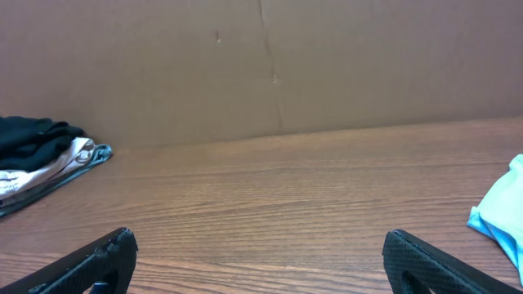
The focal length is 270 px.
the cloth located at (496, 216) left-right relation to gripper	Right
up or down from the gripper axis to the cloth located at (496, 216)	Down
